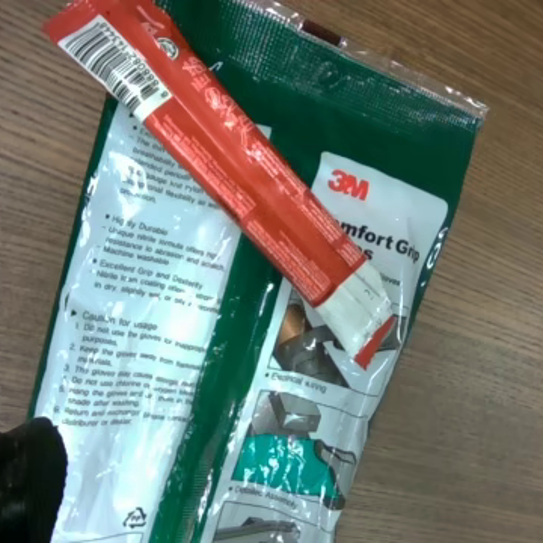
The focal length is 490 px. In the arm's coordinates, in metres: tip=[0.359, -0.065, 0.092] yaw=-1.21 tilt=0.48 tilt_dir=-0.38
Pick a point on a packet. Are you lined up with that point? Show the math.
Packet: at (204, 389)
Where the gripper would land: (254, 337)
Offset right in the image ≈ -0.019 m
Offset up in the image ≈ -0.019 m
Image right, in the arm's axes = (cos(yaw), sin(yaw)) = (cos(-1.21), sin(-1.21)) = (0.353, -0.936)
Image up, in the arm's axes = (-sin(yaw), cos(yaw)) = (0.936, 0.353)
Move = offset right * image right + offset up * image up = -0.019 * (0.353, -0.936) + (-0.019) * (0.936, 0.353) = (-0.024, 0.011) m
Target = tip + move = (0.359, -0.065) + (-0.024, 0.011) = (0.335, -0.054) m
Length of the move = sqrt((-0.024)^2 + 0.011^2) = 0.026 m
Lined up (within 0.02 m)? 0.026 >= 0.02, so no
